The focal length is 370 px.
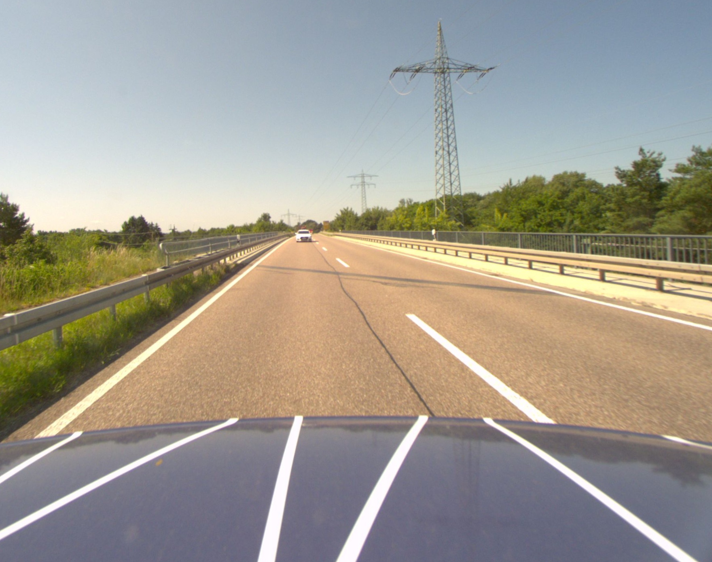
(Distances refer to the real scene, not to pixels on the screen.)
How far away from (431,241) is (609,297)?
1472cm

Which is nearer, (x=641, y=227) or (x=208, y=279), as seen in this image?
(x=208, y=279)

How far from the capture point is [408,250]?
931 inches

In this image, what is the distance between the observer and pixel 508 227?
35.5 meters

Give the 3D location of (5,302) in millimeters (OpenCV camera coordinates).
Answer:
(-7521, 527, 6953)

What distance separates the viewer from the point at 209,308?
303 inches

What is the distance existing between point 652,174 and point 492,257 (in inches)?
1389

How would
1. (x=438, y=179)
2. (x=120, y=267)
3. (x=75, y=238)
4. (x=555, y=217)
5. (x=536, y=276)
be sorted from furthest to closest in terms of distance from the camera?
(x=438, y=179), (x=555, y=217), (x=75, y=238), (x=120, y=267), (x=536, y=276)

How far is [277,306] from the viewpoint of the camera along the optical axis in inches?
314

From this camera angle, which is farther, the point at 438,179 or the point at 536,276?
the point at 438,179

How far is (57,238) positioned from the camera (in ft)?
53.2

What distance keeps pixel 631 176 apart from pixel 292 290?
1606 inches

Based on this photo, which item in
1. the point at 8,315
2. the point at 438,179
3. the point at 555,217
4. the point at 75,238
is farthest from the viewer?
the point at 438,179

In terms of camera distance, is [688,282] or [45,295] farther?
[45,295]

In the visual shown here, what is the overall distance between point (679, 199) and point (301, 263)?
26793 millimetres

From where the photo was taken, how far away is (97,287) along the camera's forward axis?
10496 mm

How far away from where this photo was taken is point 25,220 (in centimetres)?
3962

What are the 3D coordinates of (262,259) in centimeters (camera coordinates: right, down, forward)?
(-511, -112, 1924)

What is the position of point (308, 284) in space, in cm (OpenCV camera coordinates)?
(-145, 10, 1083)

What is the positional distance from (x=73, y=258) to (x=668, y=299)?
21.7 m

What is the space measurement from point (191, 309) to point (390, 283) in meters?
5.73

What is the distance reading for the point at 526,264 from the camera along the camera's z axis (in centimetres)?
1401

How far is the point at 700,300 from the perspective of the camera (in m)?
8.03
